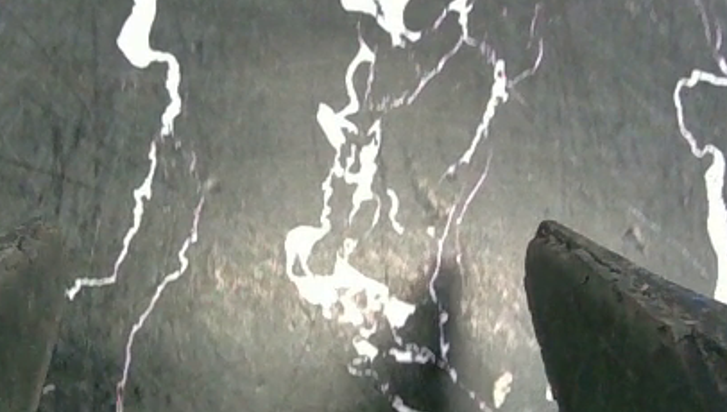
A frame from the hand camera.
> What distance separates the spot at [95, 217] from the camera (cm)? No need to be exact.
16cm
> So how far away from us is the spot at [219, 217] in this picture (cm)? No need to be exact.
16cm
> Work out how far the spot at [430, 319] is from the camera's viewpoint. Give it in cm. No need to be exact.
17cm
